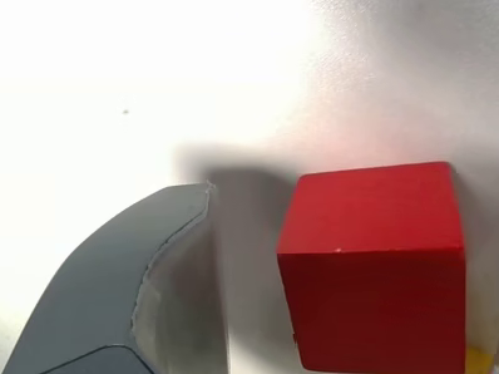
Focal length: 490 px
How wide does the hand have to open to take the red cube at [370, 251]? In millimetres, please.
39
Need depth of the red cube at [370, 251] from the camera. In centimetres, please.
10.6
